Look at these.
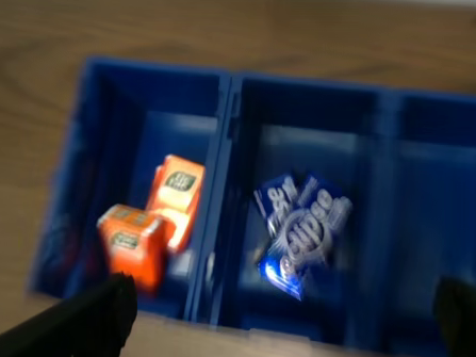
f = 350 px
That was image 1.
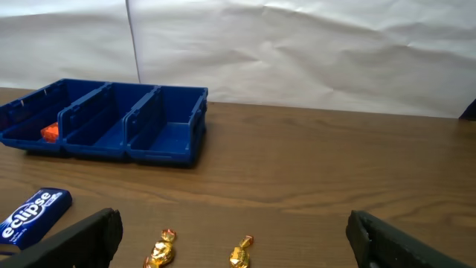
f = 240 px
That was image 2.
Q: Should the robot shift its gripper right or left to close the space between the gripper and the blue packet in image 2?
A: left
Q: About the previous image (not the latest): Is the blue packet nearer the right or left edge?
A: right
